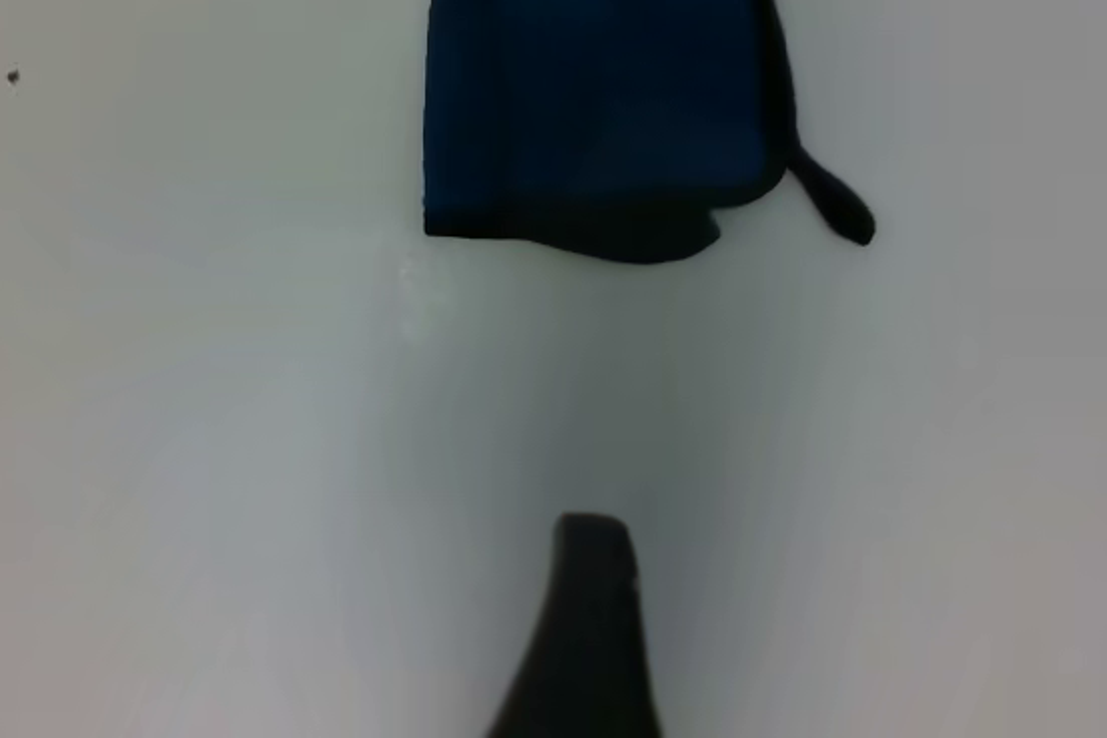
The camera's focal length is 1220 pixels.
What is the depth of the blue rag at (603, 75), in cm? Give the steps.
Real span ≈ 12.9 cm
Edge pixels: (426, 75), (791, 75)
Span in the image = 791 - 426 = 365 px
Depth = focal length × real span / span in the image = 1220 × 12.9 / 365 = 43.1 cm
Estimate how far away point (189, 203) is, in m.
0.415
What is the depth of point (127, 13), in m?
0.421
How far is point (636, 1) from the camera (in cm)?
42.4
